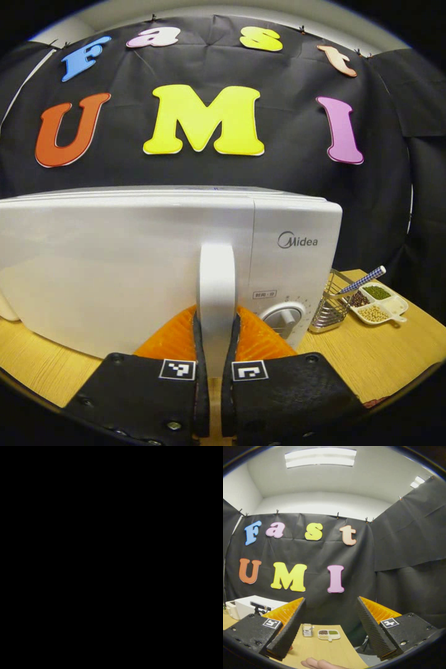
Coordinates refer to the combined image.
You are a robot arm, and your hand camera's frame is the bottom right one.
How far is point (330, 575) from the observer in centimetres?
97.2

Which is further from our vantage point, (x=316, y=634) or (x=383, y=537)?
(x=383, y=537)

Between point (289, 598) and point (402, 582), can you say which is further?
point (289, 598)

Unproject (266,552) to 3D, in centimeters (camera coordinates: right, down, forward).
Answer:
(-75.6, -7.0, 91.5)

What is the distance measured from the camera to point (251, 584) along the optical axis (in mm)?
758

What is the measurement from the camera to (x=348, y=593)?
0.944m

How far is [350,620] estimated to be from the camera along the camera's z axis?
85.6 cm

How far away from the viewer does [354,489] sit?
5.352 ft

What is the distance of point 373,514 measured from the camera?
1.529m

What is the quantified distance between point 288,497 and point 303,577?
1824 mm

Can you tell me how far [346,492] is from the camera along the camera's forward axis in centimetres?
173.0

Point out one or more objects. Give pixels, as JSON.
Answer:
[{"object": "microwave", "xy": [248, 602]}]

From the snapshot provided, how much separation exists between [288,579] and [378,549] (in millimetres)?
992

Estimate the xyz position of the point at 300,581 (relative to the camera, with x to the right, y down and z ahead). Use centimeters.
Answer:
(-33.9, 26.8, 92.2)

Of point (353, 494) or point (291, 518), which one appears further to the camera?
point (353, 494)

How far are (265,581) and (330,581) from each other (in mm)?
687

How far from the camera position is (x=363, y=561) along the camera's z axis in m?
1.031

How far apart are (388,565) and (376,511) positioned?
135.0 cm
